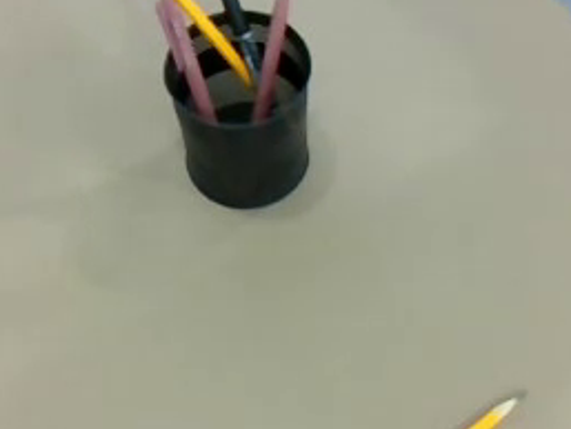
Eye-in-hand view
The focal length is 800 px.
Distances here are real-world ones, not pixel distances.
How far is it from the point at (218, 41) over to the point at (147, 427)? About 225 mm.
whats closer to the camera the point at (387, 63) or the point at (147, 427) The point at (147, 427).
Camera-to-point at (218, 41) range? About 439 mm.
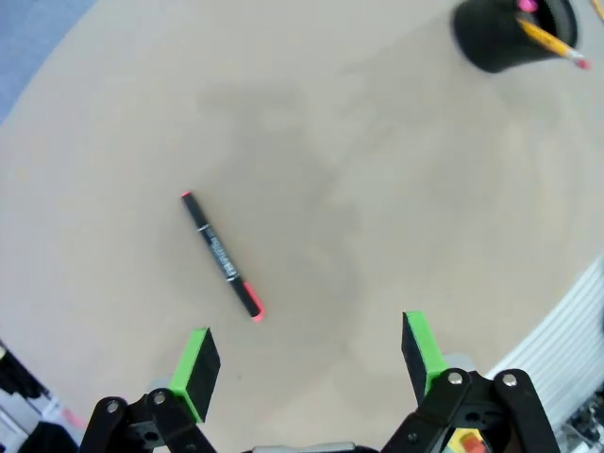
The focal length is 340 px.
How far is it from the point at (490, 369) over to the point at (291, 196)? About 335 mm.
whats closer to the camera the point at (490, 369) or the point at (158, 158) The point at (158, 158).
Camera-to-point at (291, 196) range? About 300 mm.
